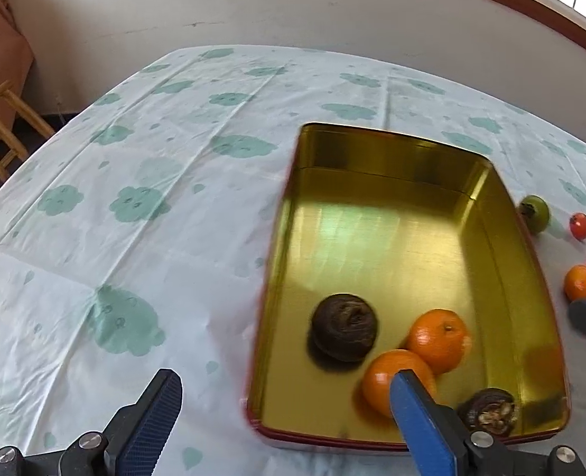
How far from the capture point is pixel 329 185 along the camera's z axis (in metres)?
0.28

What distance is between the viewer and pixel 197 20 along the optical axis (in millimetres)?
1012

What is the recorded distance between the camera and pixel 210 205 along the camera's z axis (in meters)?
0.26

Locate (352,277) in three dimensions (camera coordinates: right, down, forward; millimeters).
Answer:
(41, 27, 219)

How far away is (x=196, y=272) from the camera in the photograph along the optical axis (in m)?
0.22

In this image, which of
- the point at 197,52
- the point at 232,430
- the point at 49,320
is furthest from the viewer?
the point at 197,52

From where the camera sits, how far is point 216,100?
40.6cm

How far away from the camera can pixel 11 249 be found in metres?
0.23

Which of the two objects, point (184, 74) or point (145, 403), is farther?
point (184, 74)

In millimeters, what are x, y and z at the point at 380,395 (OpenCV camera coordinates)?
(44, 76, 143)

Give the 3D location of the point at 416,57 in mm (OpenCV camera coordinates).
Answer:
(390, -591, 878)

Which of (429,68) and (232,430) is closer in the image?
(232,430)

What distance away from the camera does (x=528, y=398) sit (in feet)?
0.49

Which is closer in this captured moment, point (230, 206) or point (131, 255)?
point (131, 255)

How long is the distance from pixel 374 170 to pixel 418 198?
4.7 centimetres

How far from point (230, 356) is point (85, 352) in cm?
10.0

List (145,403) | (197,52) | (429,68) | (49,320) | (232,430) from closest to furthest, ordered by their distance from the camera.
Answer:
(145,403)
(232,430)
(49,320)
(197,52)
(429,68)

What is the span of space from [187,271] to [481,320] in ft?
0.70

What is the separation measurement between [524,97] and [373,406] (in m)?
1.11

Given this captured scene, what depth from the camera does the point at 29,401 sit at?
14.4 cm

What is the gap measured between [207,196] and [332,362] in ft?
0.56

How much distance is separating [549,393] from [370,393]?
0.373 ft

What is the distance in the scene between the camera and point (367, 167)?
0.29 m
